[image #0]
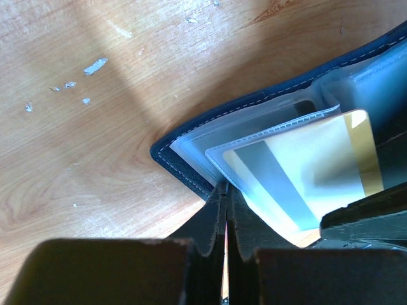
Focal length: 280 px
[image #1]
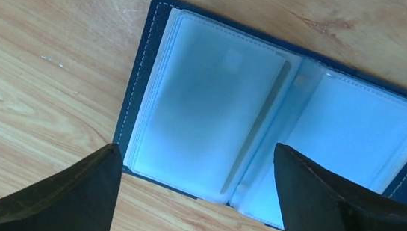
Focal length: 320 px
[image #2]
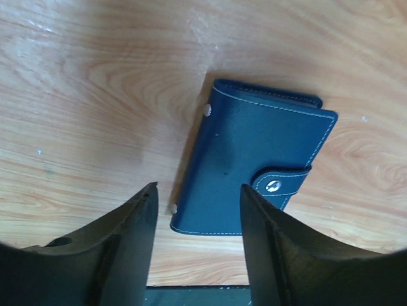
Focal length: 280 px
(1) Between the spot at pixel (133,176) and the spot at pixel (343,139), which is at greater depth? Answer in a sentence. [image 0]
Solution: The spot at pixel (133,176) is farther.
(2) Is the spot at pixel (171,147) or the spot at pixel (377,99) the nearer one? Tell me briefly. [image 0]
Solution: The spot at pixel (377,99).
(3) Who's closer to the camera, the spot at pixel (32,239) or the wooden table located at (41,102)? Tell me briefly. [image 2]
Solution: Looks like the wooden table located at (41,102).
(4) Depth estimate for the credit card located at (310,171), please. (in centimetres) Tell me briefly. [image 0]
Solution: Close to 11.1 centimeters.
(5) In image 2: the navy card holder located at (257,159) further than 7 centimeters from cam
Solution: Yes.
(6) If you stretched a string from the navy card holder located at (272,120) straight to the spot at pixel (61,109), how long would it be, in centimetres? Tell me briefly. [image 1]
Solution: Close to 11.9 centimeters.
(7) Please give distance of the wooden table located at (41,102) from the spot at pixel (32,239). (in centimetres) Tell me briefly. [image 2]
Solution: Around 9.6 centimeters.
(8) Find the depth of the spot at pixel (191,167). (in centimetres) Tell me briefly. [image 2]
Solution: Depth: 16.1 centimeters.
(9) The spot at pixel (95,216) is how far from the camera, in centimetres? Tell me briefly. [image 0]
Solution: About 13.5 centimeters.
